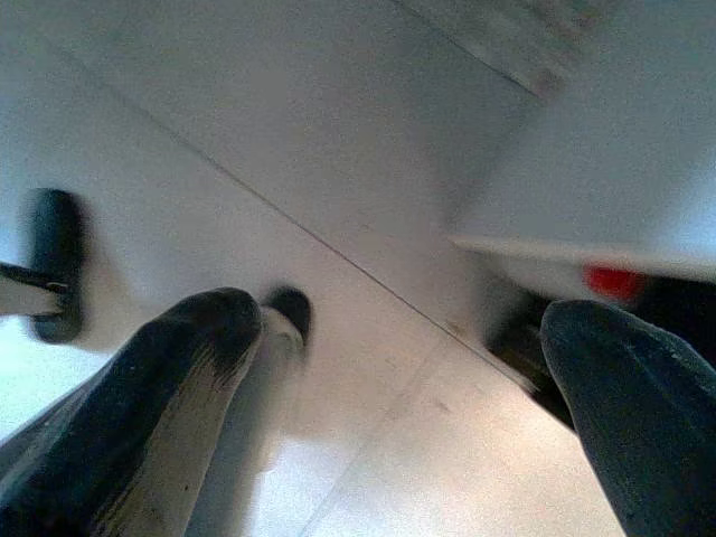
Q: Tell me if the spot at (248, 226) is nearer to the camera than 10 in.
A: no
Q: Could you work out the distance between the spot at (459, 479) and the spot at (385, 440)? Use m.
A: 0.130 m or so.
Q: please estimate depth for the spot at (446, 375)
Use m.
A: It's about 0.653 m away.
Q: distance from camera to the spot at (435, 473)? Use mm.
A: About 669 mm from the camera.
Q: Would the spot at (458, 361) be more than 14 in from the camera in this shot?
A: yes
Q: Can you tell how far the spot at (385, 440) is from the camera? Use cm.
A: Approximately 65.6 cm.
